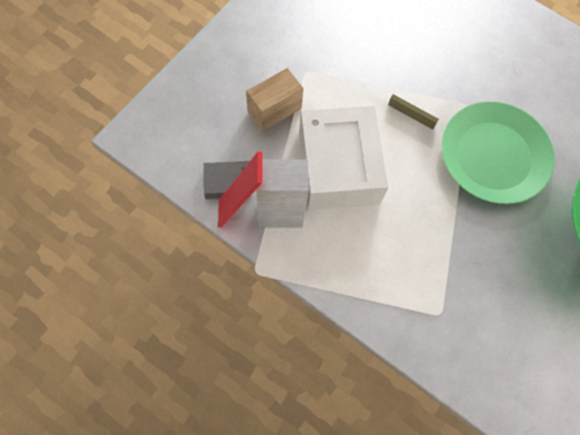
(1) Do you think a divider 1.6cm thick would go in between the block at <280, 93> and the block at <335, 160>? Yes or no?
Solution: Yes.
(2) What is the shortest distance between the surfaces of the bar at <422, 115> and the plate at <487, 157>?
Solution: 1.5cm.
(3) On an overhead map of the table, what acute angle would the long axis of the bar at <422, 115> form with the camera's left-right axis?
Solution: 32°.
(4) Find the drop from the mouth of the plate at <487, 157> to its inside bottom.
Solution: 1.7cm.
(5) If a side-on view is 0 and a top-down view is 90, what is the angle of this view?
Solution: 70°.
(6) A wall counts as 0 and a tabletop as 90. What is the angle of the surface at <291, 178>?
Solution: 90°.
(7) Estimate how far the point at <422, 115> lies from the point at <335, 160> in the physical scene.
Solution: 19.1cm.
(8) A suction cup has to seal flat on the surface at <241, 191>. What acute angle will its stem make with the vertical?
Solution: 70°.
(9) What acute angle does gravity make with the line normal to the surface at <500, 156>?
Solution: 0°.
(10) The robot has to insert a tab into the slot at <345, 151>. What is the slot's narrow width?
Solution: 5.3cm.
